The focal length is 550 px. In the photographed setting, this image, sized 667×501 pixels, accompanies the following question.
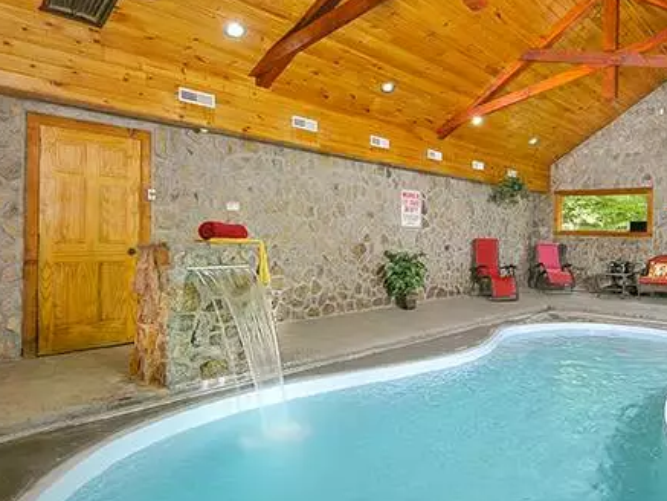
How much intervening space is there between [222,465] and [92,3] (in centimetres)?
371

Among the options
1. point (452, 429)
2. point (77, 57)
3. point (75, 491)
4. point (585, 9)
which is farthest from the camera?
point (585, 9)

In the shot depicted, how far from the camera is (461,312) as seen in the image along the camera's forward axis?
747 cm

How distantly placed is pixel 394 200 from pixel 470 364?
11.9 feet

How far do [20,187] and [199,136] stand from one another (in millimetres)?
1683

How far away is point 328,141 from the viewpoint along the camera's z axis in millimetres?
7084

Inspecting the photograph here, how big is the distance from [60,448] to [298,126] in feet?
14.7

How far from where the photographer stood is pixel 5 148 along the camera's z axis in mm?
5239

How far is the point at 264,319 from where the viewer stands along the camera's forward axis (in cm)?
460

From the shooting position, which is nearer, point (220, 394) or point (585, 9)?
point (220, 394)

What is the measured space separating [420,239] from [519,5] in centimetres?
369

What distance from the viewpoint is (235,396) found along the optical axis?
404 cm

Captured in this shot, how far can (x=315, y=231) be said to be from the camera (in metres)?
7.31

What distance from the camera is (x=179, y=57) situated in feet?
18.9

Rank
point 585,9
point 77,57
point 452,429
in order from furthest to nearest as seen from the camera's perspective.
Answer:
point 585,9 → point 77,57 → point 452,429

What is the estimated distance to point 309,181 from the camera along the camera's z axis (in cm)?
723

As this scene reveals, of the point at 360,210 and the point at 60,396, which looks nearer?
the point at 60,396

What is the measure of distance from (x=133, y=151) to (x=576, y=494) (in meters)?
5.01

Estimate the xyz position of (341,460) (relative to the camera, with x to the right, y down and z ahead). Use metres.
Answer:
(0.07, 1.28, 3.37)

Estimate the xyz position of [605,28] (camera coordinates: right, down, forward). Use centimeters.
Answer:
(351, -287, 672)

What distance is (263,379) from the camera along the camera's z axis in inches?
170

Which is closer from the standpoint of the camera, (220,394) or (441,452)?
(441,452)

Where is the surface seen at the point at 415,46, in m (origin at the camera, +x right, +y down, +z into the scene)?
(1.00, -2.32, 6.43)
